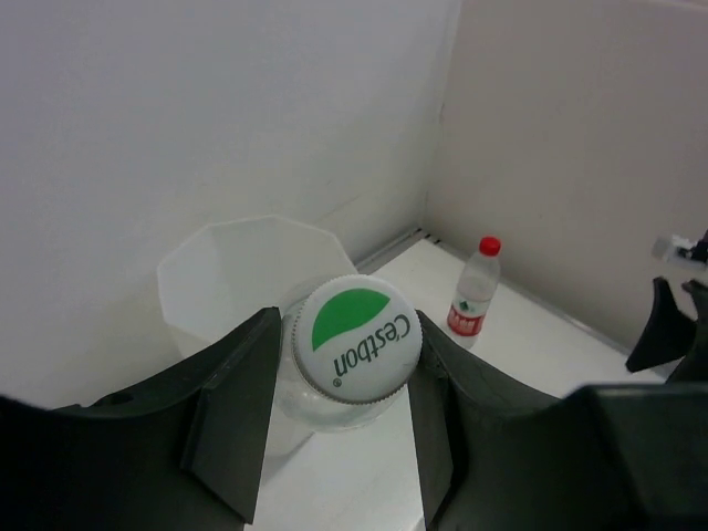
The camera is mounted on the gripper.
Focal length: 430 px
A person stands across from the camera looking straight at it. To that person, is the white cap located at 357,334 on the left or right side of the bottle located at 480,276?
right

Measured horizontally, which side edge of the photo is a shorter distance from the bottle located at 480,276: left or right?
right

